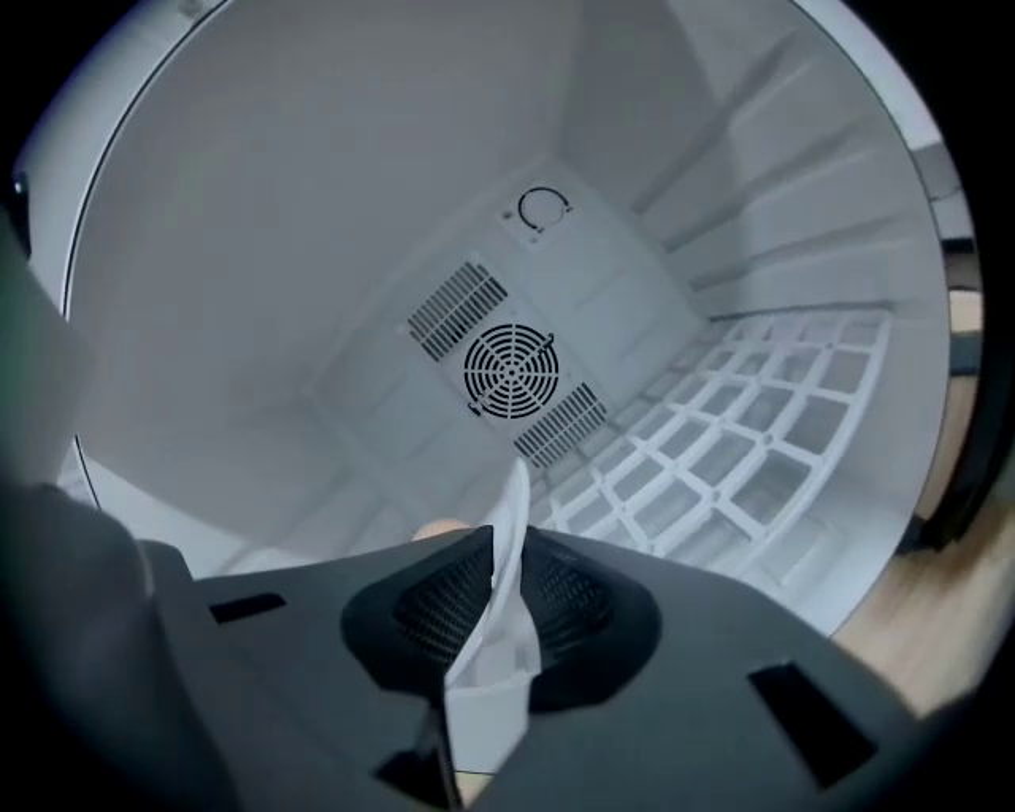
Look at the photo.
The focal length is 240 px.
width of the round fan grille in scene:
8 cm
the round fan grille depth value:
20 cm
